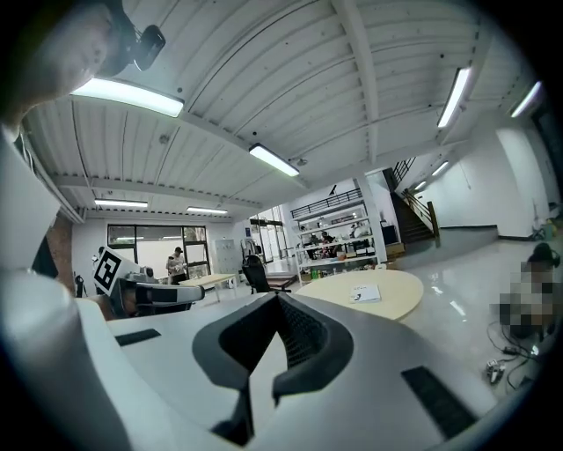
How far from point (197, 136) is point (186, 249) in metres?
4.24

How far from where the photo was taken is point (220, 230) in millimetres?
5239

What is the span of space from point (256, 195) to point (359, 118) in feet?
10.71

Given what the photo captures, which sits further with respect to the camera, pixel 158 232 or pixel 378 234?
pixel 158 232

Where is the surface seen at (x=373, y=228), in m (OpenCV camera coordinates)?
(2.210, -0.011, 2.709)

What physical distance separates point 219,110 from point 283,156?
1.47 m

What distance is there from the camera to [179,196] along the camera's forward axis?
2.60m

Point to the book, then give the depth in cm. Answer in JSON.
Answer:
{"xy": [366, 293], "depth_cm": 73.5}

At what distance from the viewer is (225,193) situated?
11.452ft

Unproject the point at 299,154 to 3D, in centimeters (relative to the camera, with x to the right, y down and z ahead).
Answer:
(41.4, -146.6, 239.8)

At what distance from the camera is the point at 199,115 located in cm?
119.6

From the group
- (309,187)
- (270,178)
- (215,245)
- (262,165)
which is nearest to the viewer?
(262,165)

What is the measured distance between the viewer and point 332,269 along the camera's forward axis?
335.1 centimetres

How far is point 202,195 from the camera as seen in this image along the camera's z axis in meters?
3.09

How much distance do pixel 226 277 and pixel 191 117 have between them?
2.76 m

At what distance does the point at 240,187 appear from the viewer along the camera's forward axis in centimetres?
333.7

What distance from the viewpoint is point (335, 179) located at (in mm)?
3381

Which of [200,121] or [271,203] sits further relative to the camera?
[271,203]
